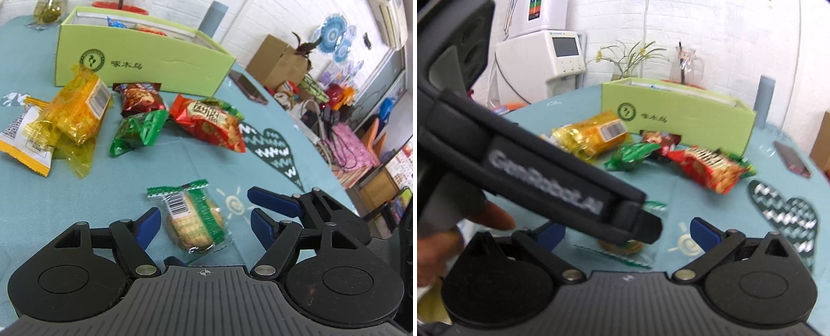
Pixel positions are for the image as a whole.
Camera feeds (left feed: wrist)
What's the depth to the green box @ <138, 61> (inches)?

9.6 in

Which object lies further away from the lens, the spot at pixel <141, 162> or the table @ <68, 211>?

The spot at pixel <141, 162>

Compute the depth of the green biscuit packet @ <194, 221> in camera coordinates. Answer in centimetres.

15.4 cm

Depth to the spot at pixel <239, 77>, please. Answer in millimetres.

520 mm

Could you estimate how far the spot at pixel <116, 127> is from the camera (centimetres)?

21.2 cm

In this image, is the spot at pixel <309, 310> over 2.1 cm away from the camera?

Yep

